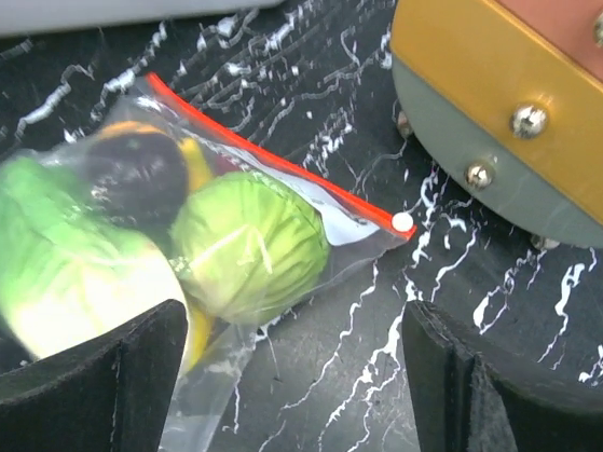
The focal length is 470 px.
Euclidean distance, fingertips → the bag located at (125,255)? 15.1 cm
